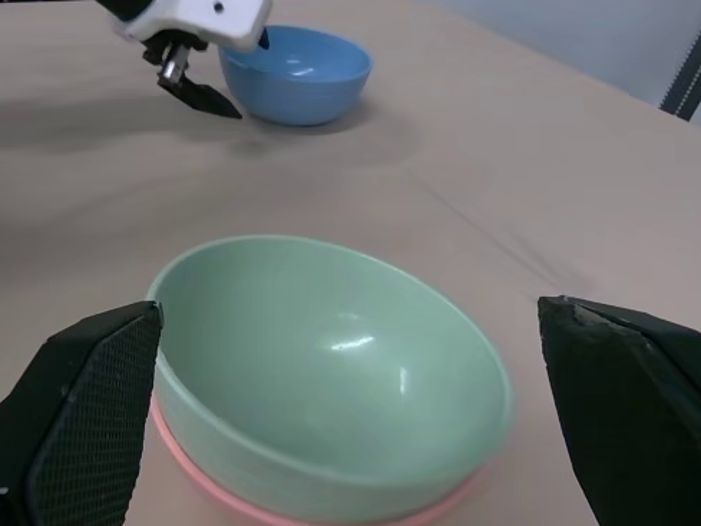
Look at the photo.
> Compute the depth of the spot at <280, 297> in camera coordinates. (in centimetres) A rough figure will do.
About 25 centimetres.
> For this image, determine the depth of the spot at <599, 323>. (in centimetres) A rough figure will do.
9 centimetres.
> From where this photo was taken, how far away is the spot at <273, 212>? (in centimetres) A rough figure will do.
The spot at <273, 212> sits about 37 centimetres away.
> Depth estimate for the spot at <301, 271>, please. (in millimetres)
Close to 250 millimetres.
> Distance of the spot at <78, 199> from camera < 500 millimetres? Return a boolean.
True
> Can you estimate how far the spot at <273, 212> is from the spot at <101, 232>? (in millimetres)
It's about 108 millimetres.
